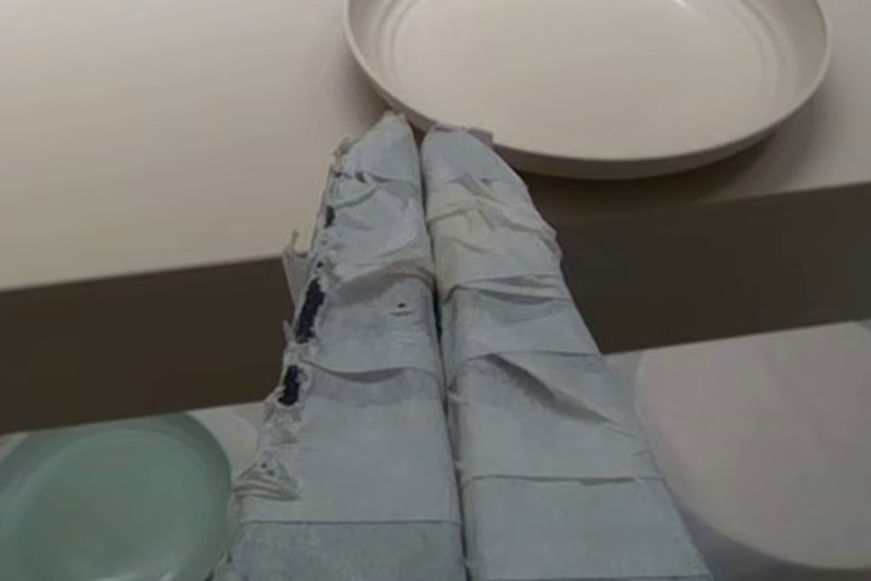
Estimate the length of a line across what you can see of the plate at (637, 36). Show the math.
True size ≈ 19.7 cm
Opposite edges: (347, 36), (829, 36)
Apparent size = 829 - 347 = 482 px
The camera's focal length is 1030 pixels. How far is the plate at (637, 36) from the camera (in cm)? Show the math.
Distance from the camera = focal length * true size / apparent size = 1030 * 19.7 / 482 = 42.1 cm
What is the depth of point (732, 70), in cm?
43.8
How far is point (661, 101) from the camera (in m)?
0.426
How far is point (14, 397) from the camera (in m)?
0.406
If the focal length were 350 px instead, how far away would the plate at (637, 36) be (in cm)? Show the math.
Distance from the camera = focal length * true size / apparent size = 350 * 19.7 / 482 = 14.3 cm
